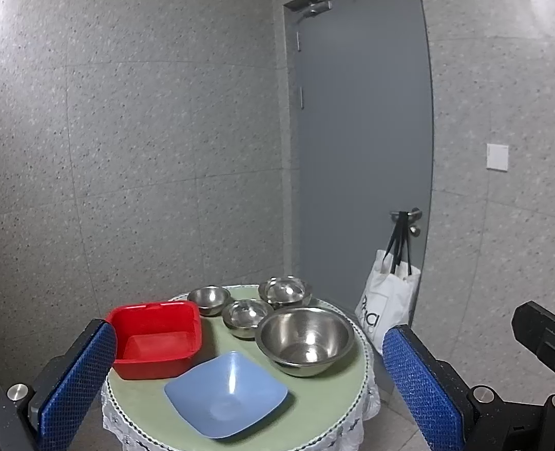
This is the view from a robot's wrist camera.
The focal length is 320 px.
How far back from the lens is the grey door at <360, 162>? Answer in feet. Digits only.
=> 5.9
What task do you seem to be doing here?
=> Probably handling or sorting bowls
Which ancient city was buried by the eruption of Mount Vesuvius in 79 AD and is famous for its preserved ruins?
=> Pompeii was buried by the eruption of Mount Vesuvius in 79 AD.
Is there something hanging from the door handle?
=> Yes, a bag is.
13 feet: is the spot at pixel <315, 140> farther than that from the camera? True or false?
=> False
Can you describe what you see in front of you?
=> A round table with a green cover and a lacy white edge holds several containers, including shiny metal bowls, a red basin and a blue dish. Behind it are speckled grey walls and a closed grey door with a bag hanging from its handle. Parts of a gripper with blue textured pads show at the lower edges of the view.
